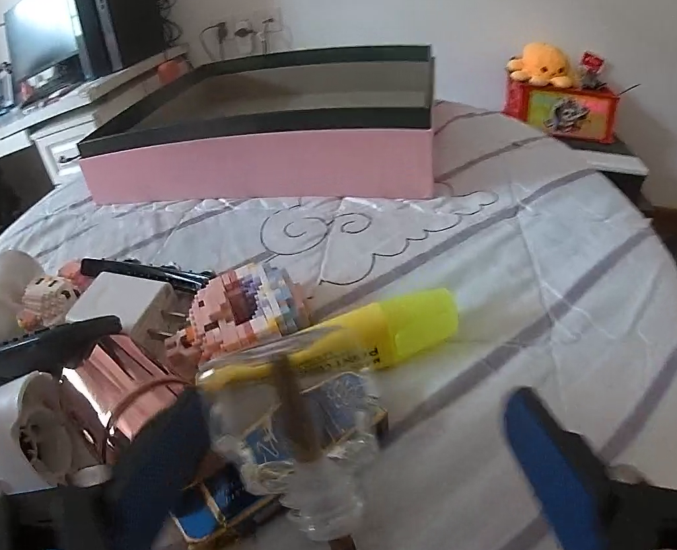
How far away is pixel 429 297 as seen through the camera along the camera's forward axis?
0.154 metres

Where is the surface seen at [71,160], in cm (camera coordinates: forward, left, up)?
(98.9, 79.6, 34.0)

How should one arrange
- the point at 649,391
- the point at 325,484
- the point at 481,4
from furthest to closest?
the point at 481,4
the point at 649,391
the point at 325,484

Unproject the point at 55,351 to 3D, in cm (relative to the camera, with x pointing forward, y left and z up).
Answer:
(12.6, 10.9, -2.8)

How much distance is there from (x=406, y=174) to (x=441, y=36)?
3.760ft

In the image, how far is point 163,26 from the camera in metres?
1.138

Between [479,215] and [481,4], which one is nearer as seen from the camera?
[479,215]

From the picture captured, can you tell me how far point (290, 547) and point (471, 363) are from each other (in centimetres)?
9.5

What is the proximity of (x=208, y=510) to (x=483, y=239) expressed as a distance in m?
0.180

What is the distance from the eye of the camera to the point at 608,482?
5.9cm

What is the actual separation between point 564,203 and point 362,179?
0.130m

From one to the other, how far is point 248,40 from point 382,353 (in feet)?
4.559

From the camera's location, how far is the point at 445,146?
30.1 cm

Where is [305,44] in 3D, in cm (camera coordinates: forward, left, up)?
(119.8, 11.6, 76.4)

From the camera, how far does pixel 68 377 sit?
0.121 metres

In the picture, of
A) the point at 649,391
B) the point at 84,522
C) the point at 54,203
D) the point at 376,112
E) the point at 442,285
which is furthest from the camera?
the point at 54,203

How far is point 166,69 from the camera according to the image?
3.386ft

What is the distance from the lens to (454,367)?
15.0cm

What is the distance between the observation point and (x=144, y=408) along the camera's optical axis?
10.7 centimetres

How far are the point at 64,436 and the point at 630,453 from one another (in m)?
0.209

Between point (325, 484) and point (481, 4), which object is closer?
point (325, 484)

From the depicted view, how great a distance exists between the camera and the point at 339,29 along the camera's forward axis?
3.768ft

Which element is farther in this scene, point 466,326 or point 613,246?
point 613,246
